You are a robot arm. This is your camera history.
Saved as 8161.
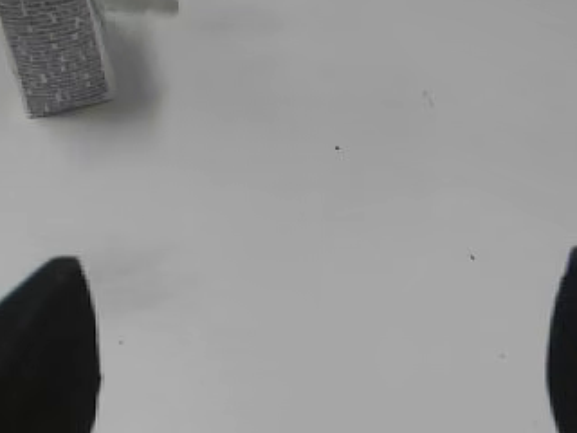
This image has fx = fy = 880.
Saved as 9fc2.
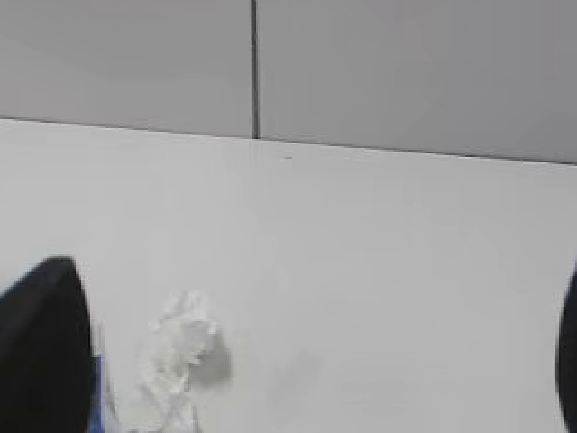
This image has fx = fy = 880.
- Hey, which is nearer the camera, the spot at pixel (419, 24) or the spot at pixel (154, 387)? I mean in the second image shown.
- Comparing the spot at pixel (419, 24) with the spot at pixel (154, 387), the nearer to the camera is the spot at pixel (154, 387).
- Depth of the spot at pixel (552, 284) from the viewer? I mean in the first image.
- The camera sees the spot at pixel (552, 284) at a depth of 13.6 in.
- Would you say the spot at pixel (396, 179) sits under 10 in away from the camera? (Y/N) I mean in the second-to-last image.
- N.
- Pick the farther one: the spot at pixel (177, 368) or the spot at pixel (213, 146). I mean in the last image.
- Of the spot at pixel (177, 368) and the spot at pixel (213, 146), the more distant from the viewpoint is the spot at pixel (213, 146).
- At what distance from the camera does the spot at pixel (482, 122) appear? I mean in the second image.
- The camera sees the spot at pixel (482, 122) at a depth of 24.0 in.
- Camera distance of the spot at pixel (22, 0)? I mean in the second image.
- From where the picture was taken, the spot at pixel (22, 0) is about 23.9 in away.
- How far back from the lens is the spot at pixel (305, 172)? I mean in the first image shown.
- The estimated depth of the spot at pixel (305, 172) from the camera is 15.0 in.
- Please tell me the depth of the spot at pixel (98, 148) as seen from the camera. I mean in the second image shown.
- Along the camera's viewing axis, the spot at pixel (98, 148) is 25.8 in out.
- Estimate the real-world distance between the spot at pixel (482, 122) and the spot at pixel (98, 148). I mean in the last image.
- distance from the spot at pixel (482, 122) to the spot at pixel (98, 148) is roughly 11.0 in
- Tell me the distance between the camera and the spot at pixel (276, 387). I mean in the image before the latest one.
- The camera's distance to the spot at pixel (276, 387) comes out to 12.9 in.
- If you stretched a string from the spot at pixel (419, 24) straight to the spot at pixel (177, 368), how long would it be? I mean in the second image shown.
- In the real scene, the spot at pixel (419, 24) and the spot at pixel (177, 368) are separated by 10.5 in, point to point.
